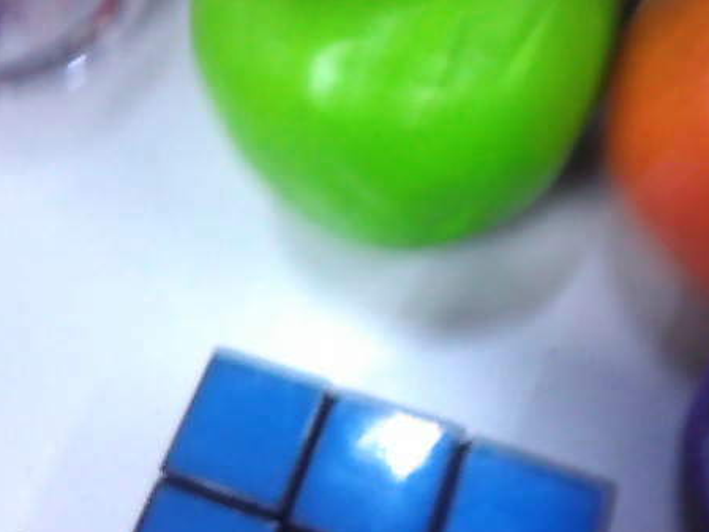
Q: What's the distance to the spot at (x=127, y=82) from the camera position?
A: 20 cm from the camera.
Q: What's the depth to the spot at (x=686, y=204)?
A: Estimated at 12 cm.
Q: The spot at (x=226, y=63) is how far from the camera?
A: The depth is 13 cm.
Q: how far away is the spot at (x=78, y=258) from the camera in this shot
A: I'd say 18 cm.
